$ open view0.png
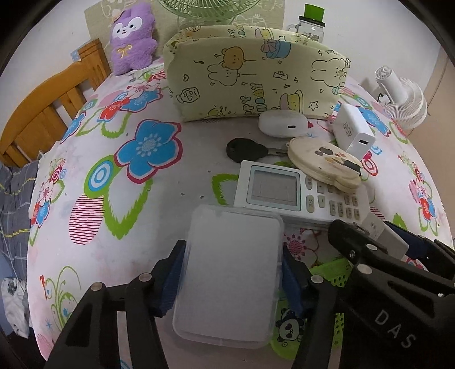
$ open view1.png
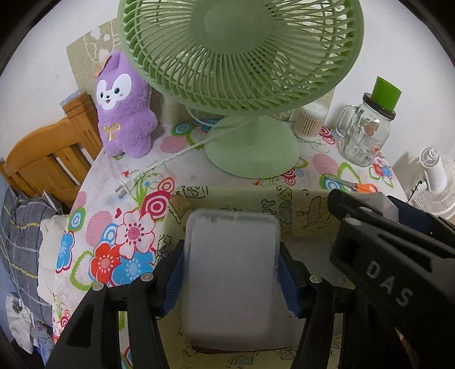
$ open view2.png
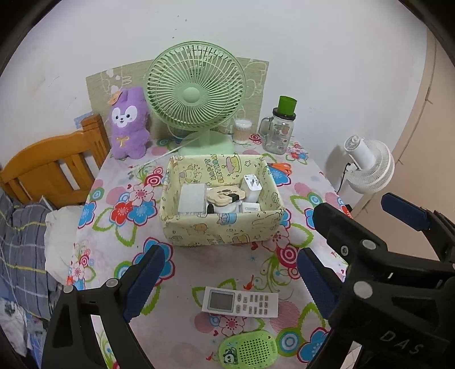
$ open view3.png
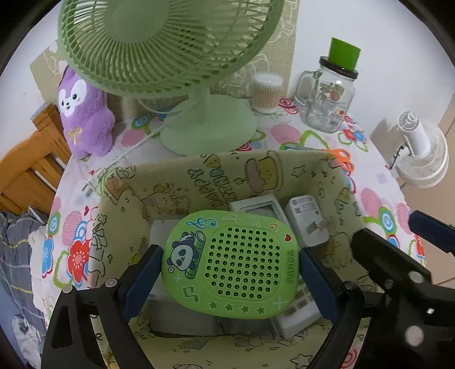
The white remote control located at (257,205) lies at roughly 150 millimetres from the camera.
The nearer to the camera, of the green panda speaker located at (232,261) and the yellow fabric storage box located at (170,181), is the green panda speaker.
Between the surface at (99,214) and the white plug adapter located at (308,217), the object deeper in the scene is the white plug adapter located at (308,217).
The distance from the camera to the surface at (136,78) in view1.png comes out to 209 millimetres.
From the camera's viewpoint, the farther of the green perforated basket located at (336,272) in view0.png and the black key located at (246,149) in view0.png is the black key.
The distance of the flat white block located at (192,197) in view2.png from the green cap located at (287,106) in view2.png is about 363 millimetres.
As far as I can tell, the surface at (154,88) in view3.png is 137 millimetres from the camera.
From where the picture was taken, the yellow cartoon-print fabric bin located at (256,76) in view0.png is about 138 millimetres away.
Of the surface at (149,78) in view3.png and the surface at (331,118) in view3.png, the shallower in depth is the surface at (149,78) in view3.png.
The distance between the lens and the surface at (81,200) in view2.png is 618 millimetres.
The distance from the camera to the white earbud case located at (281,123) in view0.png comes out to 155 millimetres.
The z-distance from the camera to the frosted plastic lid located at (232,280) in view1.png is 89 millimetres.
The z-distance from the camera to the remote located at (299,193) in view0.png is 124 millimetres.
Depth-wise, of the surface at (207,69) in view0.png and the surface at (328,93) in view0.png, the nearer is the surface at (207,69) in view0.png.
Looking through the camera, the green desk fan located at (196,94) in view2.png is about 290 millimetres away.
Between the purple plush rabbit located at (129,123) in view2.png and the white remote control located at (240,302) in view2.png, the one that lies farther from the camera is the purple plush rabbit.
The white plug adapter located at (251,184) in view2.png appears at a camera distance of 350 millimetres.
